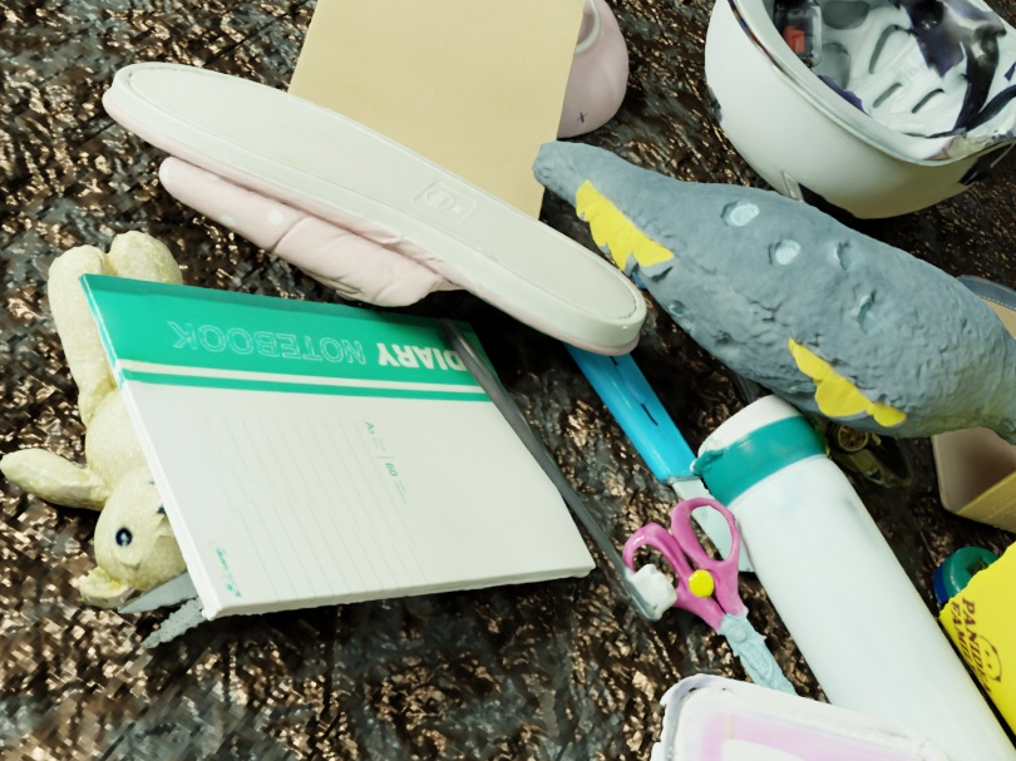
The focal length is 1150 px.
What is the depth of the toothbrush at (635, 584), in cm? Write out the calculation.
Opposite edges: (442, 330), (666, 611)
Physical size across the line of sight ≈ 17.4 cm
Apparent size = sqrt((666 - 442)^2 + (611 - 330)^2) = 359 px
Distance from the camera = focal length * physical size / apparent size = 1150 * 17.4 / 359 = 55.7 cm
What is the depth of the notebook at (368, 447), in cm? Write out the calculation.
Opposite edges: (83, 279), (592, 567)
Physical size across the line of sight ≈ 24.8 cm
Apparent size = sqrt((592 - 83)^2 + (567 - 279)^2) = 585 px
Distance from the camera = focal length * physical size / apparent size = 1150 * 24.8 / 585 = 48.8 cm
